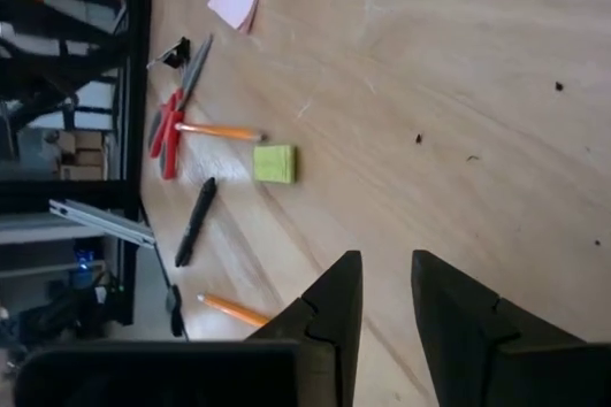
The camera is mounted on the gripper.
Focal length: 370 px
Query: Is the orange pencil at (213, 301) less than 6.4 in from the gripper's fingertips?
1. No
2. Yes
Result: 1. No
